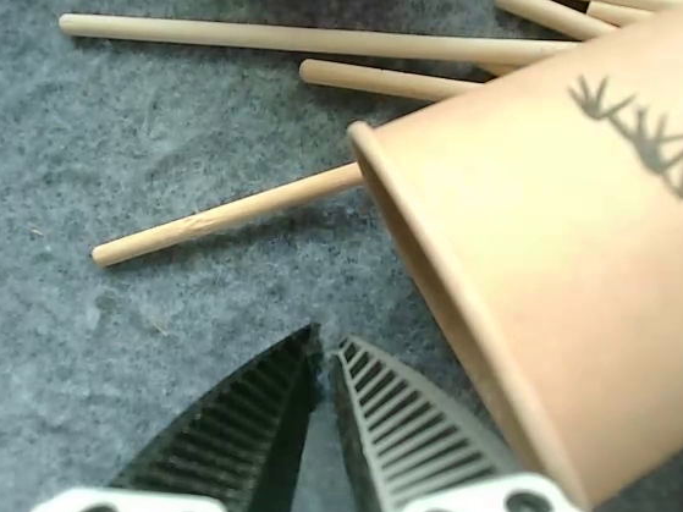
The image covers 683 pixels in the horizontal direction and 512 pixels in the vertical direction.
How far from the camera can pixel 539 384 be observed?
0.06m

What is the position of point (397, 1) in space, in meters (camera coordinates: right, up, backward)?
(0.015, 0.066, -0.144)

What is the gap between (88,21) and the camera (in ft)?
0.48

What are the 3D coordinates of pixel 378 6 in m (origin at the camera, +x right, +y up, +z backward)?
(0.010, 0.065, -0.144)

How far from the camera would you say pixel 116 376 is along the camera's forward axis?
142 mm

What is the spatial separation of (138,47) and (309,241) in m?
0.07

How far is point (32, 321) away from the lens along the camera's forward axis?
14.6cm

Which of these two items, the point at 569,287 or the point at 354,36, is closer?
the point at 569,287

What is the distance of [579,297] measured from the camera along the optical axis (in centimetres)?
6.3

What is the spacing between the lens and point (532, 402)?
2.45 inches

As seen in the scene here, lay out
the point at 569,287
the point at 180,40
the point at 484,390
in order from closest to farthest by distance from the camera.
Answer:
the point at 569,287 → the point at 484,390 → the point at 180,40

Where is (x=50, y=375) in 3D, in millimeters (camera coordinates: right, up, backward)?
(-75, -31, -144)

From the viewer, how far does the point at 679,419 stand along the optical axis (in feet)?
0.22

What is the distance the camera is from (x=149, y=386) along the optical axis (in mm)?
141

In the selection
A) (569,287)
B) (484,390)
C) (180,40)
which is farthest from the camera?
(180,40)

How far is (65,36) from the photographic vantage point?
0.15m

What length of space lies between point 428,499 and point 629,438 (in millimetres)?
26

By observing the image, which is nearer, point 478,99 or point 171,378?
point 478,99

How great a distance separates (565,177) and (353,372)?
0.202 feet

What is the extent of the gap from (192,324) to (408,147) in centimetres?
8.8

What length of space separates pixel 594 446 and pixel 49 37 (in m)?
0.16

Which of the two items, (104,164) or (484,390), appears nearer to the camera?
(484,390)

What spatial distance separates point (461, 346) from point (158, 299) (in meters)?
0.08
